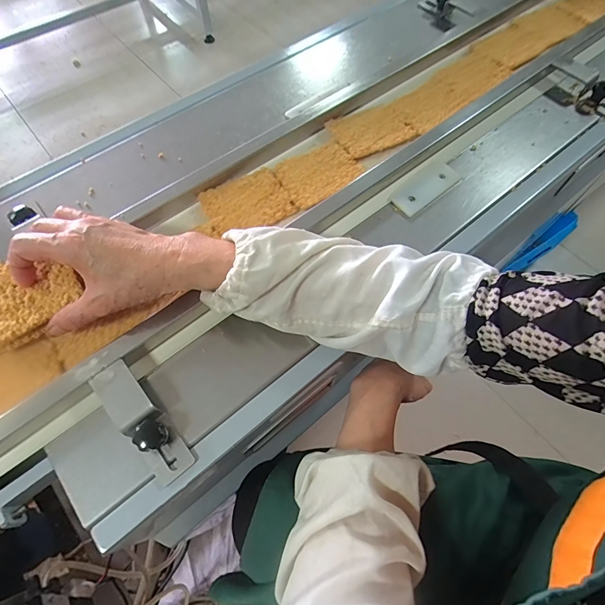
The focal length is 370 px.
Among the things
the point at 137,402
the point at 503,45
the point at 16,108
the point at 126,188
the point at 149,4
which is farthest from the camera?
the point at 149,4

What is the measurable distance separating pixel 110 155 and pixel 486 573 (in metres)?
0.583

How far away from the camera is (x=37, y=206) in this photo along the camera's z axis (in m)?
0.402

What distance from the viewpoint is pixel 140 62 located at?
66.07 inches

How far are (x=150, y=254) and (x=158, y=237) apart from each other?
0.085 feet

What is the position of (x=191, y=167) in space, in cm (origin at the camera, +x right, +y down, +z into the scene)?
(-13.0, -15.7, 43.1)

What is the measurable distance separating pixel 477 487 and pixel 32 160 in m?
1.735

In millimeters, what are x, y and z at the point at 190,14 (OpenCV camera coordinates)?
(-558, -1432, 1840)

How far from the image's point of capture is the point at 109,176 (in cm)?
42.5

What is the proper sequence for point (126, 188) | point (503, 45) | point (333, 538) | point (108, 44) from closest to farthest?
point (333, 538), point (126, 188), point (503, 45), point (108, 44)

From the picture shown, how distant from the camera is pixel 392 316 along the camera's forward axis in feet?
0.889

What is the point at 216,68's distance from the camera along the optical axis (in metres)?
1.838

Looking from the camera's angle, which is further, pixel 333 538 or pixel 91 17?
pixel 91 17

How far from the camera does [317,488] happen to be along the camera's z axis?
0.293 m

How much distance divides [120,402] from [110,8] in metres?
2.300

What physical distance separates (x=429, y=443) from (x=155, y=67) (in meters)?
2.066

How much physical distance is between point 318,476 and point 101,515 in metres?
0.167

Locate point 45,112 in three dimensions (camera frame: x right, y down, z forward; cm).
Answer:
(-106.2, -78.5, 153.2)

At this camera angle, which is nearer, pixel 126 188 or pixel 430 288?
pixel 430 288

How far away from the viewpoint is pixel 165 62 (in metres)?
1.842

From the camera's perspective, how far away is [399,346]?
286 millimetres

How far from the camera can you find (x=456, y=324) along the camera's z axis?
26.8 cm

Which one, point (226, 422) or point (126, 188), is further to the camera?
point (126, 188)
